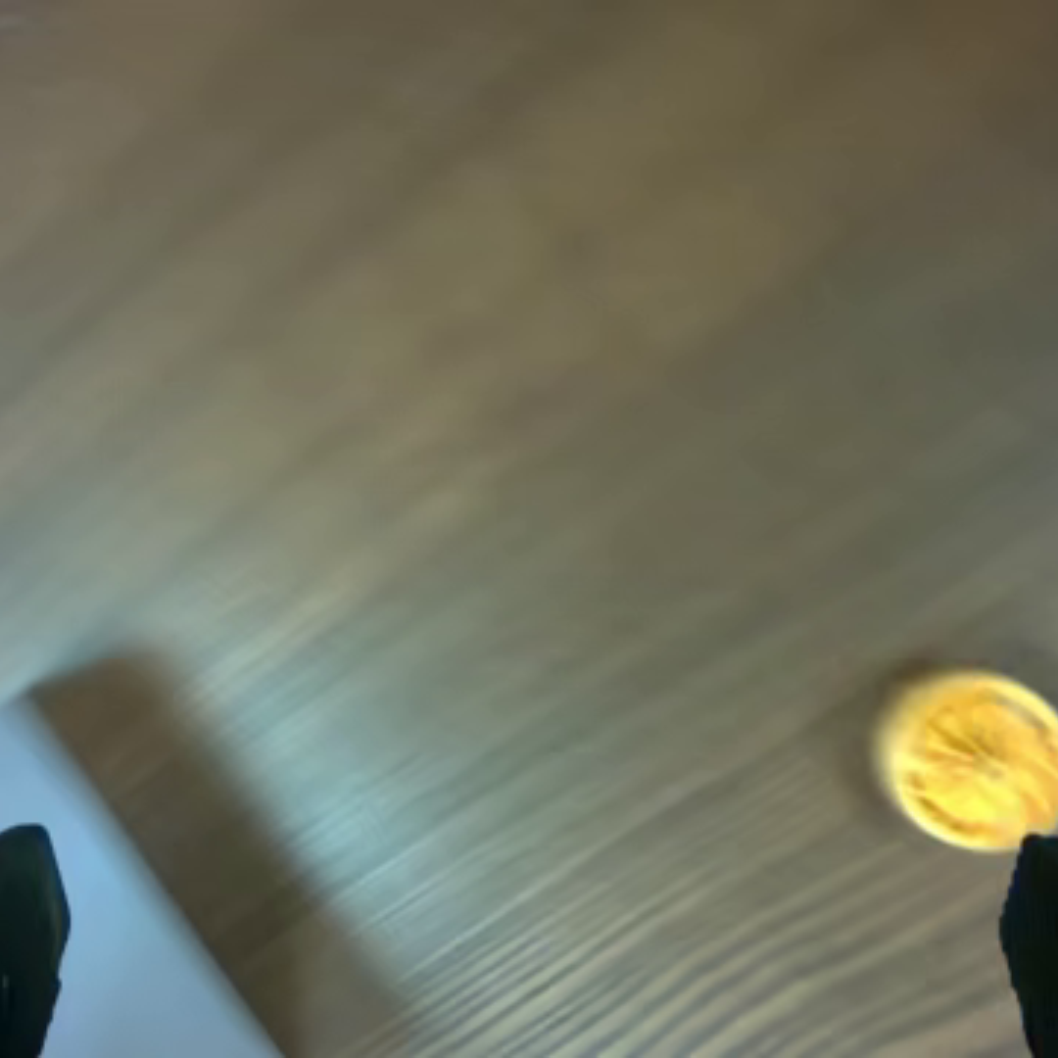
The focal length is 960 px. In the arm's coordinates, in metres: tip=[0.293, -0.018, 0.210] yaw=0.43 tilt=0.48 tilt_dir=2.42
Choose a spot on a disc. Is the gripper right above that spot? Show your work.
Disc: at (977, 756)
Spot straight below the gripper: (687, 639)
Error right in the picture: about 0.086 m
Error up in the picture: about -0.030 m
Picture right, in the arm's axes = (cos(yaw), sin(yaw)) = (cos(0.43), sin(0.43)) = (0.909, 0.417)
Picture up, in the arm's axes = (-sin(yaw), cos(yaw)) = (-0.417, 0.909)
Move = error right * picture right + error up * picture up = 0.086 * (0.909, 0.417) + (-0.030) * (-0.417, 0.909) = (0.091, 0.009) m
Goal = tip + move = (0.293, -0.018) + (0.091, 0.009) = (0.384, -0.009) m
Distance to move = sqrt(0.091^2 + 0.009^2) = 0.091 m
Lined up (within 0.02 m)? 0.091 >= 0.02, so no
